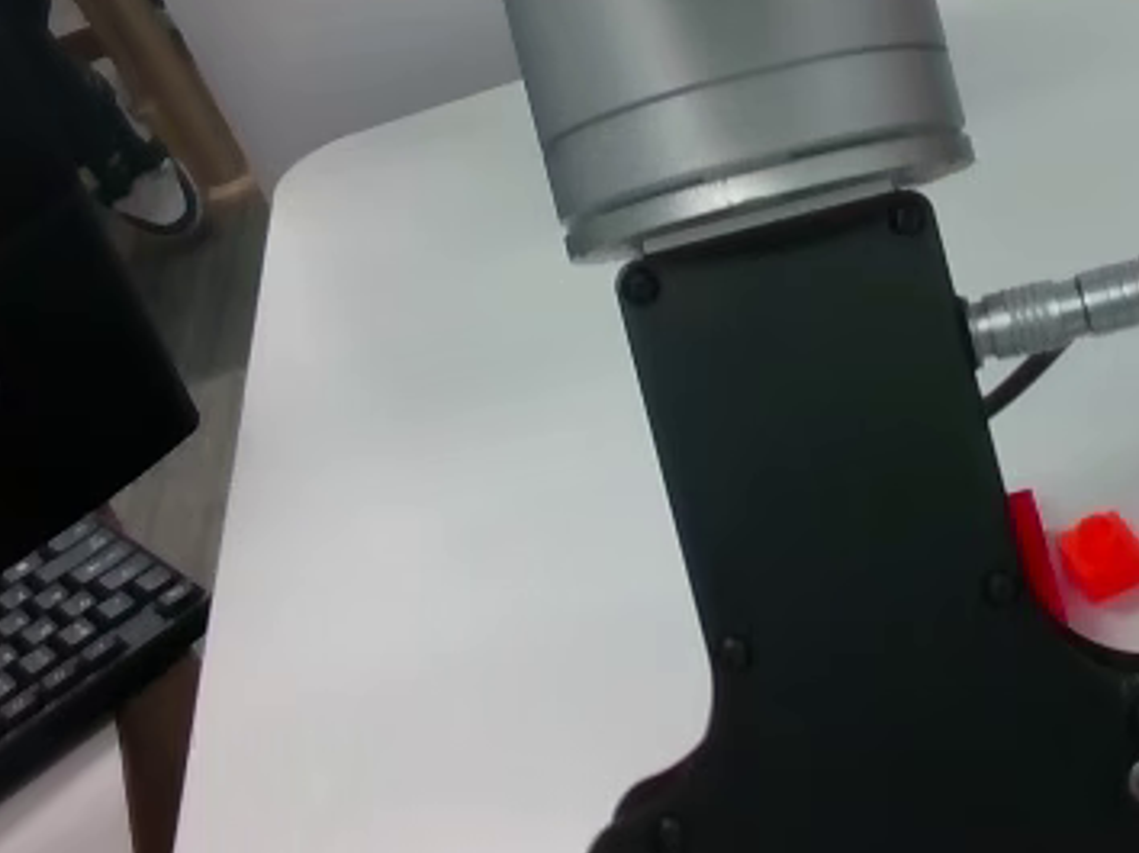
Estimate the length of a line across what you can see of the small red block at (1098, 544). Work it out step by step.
Physical size ≈ 1.8 cm
Edges: (1085, 518), (1123, 593)
Size in the image = √((1123 - 1085)² + (593 - 518)²) = 84 px
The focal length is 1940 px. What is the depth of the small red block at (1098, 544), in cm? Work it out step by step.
Depth = focal length · physical size / size in the image = 1940 · 1.8 / 84 = 41.6 cm
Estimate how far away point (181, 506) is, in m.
1.938
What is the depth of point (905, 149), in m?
0.236
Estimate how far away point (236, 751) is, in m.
0.471
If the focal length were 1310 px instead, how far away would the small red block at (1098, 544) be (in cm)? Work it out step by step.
Depth = focal length · physical size / size in the image = 1310 · 1.8 / 84 = 28.1 cm
